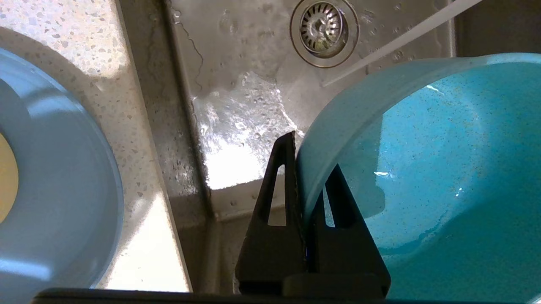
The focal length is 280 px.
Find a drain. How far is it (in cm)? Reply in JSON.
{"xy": [323, 25], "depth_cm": 44.0}
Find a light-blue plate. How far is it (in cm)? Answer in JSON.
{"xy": [61, 227], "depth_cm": 18.7}
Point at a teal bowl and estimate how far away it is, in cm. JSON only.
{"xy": [427, 132], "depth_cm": 13.4}
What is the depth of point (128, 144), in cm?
19.9
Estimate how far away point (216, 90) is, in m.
0.419
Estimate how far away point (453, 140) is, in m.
0.135
